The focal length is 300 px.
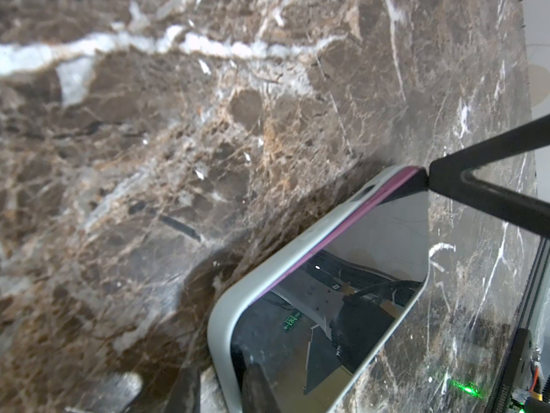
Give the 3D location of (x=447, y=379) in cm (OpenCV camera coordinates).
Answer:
(13.2, 12.7, 26.1)

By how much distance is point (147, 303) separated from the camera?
0.279ft

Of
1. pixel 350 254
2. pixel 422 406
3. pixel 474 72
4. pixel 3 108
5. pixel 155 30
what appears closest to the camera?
pixel 3 108

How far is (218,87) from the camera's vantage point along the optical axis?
0.10 meters

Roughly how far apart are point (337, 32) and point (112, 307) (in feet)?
0.48

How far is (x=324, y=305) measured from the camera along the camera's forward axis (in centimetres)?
12.4

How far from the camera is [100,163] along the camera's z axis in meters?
0.07

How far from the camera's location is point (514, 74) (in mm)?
365

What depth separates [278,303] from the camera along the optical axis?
105 millimetres

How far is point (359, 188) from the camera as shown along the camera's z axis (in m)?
0.17

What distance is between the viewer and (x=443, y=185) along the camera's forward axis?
18.0 centimetres

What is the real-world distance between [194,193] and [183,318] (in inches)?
1.54

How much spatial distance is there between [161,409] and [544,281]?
567mm

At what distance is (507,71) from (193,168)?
375mm

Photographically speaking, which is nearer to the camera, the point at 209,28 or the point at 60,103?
the point at 60,103

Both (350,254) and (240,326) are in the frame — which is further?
(350,254)

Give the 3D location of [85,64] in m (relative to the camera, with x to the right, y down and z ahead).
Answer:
(-0.051, -0.036, 0.072)

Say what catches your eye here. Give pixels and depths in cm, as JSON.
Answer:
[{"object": "pink-edged phone", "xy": [341, 296], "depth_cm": 13.2}, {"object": "white phone case", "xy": [220, 328], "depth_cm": 9.0}]
